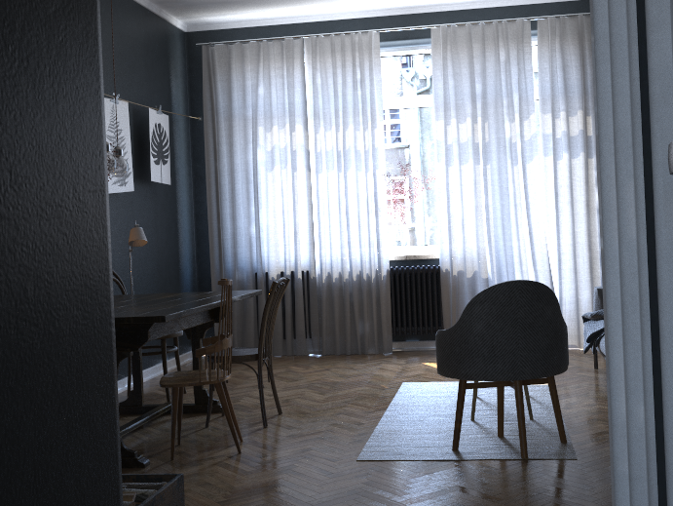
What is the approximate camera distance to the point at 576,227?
23.3 ft

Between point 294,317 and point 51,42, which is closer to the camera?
point 51,42

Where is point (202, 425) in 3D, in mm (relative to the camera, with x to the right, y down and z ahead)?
(-762, 979, 4969)

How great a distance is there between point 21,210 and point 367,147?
5770 mm

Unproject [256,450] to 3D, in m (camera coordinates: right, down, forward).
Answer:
(-0.39, 0.98, 4.31)

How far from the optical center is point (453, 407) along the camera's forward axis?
5.08 metres

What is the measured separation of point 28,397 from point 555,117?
238 inches

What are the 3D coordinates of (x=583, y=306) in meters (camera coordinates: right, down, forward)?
(2.05, 0.45, 7.10)

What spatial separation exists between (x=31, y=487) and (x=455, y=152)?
234 inches

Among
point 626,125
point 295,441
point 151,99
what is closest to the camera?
point 626,125

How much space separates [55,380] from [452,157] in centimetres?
574

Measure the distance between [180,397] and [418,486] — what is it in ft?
4.85

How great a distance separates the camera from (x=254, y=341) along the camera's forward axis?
769 centimetres

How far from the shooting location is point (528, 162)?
7.14 meters

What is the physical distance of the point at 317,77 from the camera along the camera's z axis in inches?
295

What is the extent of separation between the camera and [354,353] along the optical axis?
7.52m

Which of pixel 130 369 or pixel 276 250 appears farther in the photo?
pixel 276 250

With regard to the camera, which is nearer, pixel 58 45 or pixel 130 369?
pixel 58 45

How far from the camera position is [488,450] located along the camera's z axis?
13.3 ft

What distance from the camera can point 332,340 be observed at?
7.55m

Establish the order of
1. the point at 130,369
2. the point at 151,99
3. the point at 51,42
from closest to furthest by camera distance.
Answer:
1. the point at 51,42
2. the point at 130,369
3. the point at 151,99

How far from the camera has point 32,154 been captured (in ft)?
5.87

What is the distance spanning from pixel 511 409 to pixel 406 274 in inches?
104
